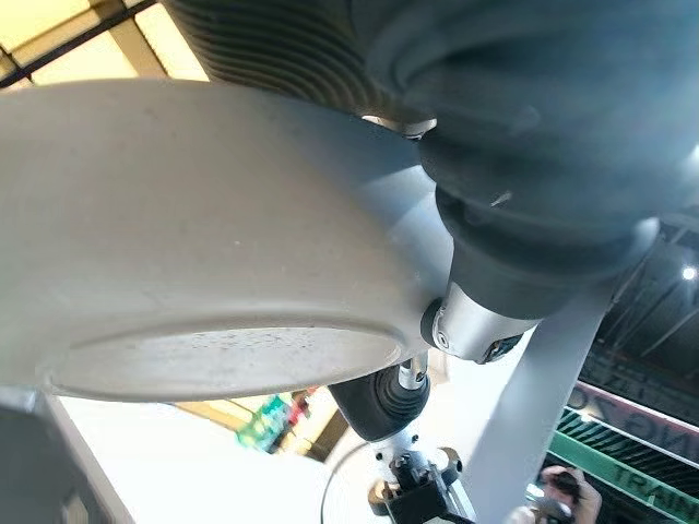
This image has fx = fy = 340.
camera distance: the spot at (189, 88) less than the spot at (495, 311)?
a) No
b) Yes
b
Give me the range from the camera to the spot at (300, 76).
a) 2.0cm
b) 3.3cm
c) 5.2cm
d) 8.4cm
d
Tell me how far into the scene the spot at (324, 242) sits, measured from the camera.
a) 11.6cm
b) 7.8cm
b
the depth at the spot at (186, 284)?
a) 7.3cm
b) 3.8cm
a
